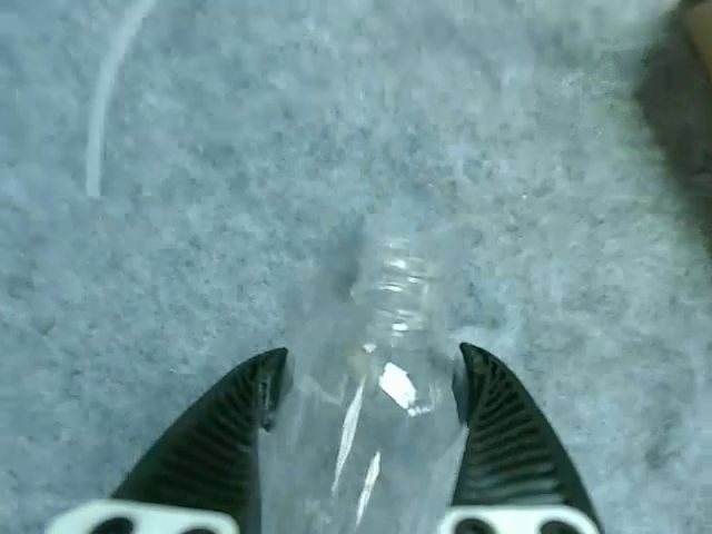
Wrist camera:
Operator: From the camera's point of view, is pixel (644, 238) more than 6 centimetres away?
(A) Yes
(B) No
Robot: A
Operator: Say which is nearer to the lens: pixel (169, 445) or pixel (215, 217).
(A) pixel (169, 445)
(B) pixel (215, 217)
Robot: A
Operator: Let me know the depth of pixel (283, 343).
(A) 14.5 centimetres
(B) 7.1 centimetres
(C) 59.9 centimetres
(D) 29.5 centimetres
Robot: A
